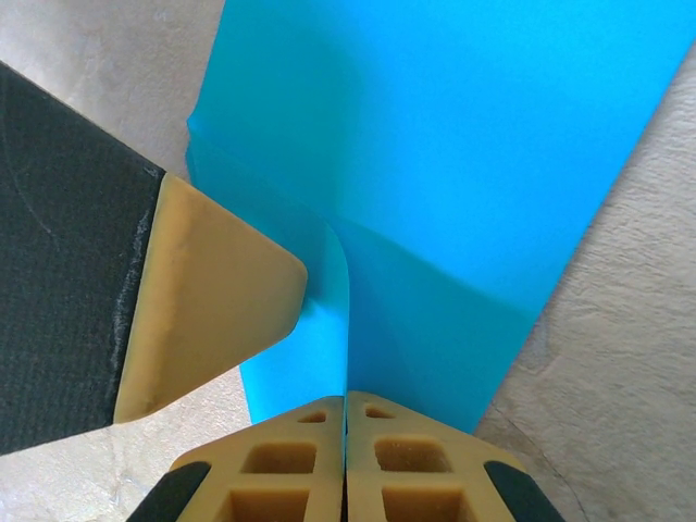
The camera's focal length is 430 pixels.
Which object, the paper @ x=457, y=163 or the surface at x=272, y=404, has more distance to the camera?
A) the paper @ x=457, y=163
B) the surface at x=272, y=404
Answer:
B
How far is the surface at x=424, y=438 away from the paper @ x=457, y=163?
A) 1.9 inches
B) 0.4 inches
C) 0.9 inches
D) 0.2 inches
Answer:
A
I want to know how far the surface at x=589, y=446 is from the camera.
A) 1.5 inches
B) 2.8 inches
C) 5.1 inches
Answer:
B
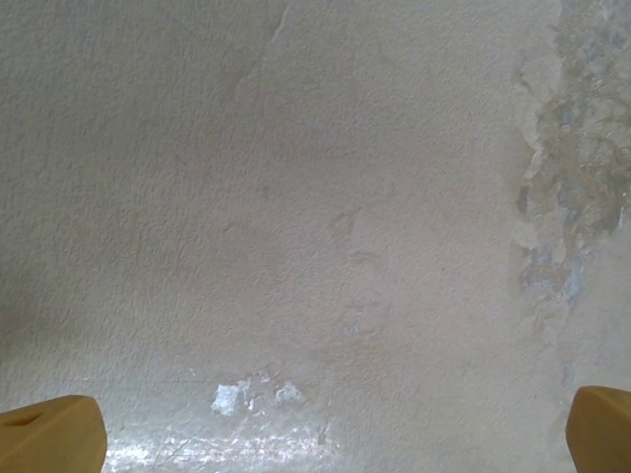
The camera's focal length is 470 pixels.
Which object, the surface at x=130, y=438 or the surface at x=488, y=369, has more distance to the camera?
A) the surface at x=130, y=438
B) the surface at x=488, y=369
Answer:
B
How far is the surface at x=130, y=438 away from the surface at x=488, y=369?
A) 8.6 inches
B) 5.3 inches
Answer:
B
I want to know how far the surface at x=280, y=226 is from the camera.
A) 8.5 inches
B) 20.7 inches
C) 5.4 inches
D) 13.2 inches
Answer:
C
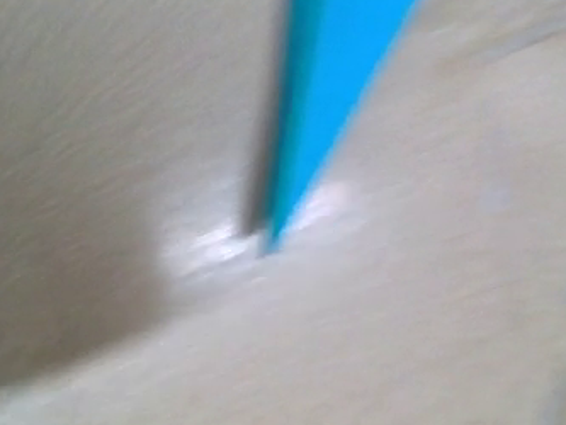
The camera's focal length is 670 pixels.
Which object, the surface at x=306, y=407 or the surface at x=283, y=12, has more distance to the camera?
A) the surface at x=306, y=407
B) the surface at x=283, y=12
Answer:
A
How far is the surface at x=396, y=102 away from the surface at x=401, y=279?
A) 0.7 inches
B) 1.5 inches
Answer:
B
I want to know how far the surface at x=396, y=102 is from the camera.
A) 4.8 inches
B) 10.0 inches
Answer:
A
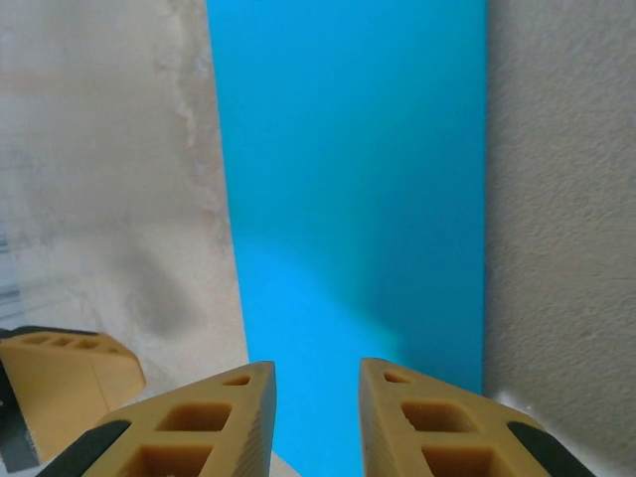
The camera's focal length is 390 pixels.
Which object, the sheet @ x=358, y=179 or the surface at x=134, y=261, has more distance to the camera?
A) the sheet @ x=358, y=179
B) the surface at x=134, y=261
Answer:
B
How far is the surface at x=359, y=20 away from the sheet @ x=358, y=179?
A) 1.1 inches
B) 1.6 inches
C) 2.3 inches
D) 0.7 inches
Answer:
B
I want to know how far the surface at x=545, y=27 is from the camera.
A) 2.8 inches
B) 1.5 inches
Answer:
A
